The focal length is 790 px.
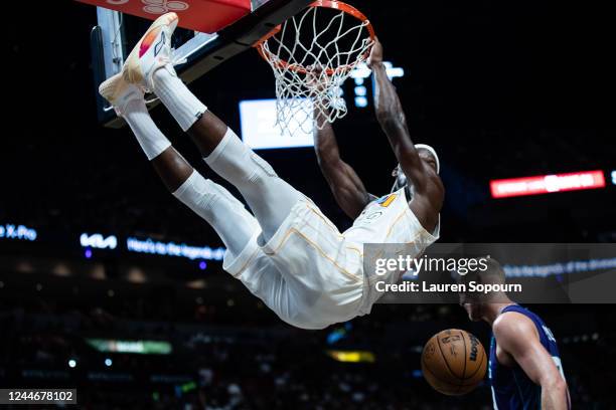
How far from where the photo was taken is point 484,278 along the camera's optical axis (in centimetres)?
421

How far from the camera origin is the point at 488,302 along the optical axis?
4184 mm

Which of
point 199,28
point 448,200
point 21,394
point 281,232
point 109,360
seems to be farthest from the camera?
point 448,200

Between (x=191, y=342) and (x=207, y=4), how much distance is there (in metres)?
15.5

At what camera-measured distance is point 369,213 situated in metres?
4.23

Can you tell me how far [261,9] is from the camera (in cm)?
417

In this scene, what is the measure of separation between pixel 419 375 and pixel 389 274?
1651cm

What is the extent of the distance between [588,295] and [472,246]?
5.35m

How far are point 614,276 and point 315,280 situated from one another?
50.3ft

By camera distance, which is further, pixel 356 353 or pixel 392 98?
pixel 356 353

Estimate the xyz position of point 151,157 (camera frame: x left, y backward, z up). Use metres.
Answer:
(0.77, -3.93, 0.24)

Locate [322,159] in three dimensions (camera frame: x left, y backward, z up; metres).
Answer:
(-0.09, -5.06, 0.29)

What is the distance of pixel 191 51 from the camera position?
14.7 feet

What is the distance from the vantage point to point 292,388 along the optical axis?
683 inches

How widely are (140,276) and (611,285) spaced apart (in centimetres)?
1190

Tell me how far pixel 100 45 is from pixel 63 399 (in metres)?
5.60

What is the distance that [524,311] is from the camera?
401 cm

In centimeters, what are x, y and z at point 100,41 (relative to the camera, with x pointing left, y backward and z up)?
(127, -486, 100)

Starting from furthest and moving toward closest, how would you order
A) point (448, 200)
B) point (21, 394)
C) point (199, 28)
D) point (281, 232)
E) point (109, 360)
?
point (448, 200)
point (109, 360)
point (21, 394)
point (199, 28)
point (281, 232)

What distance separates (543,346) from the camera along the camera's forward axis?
3861 mm

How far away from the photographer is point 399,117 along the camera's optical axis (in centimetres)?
427

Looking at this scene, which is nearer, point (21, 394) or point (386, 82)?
point (386, 82)

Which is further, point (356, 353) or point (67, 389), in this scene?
point (356, 353)
